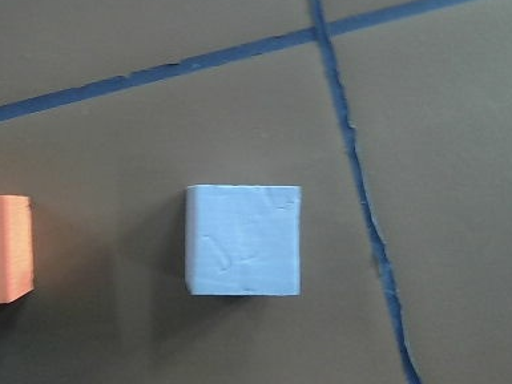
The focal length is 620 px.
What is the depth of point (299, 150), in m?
0.342
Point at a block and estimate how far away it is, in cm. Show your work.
Pixel: (241, 225)
Endpoints: (242, 294), (244, 186)
Size in pixels = sqrt((244 - 242)^2 + (294 - 186)^2) = 108 px
Physical size: about 5.3 cm
Depth = focal length * physical size / size in pixels = 620 * 5.3 / 108 = 30.4 cm
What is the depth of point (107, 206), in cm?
34.3
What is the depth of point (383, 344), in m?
0.340
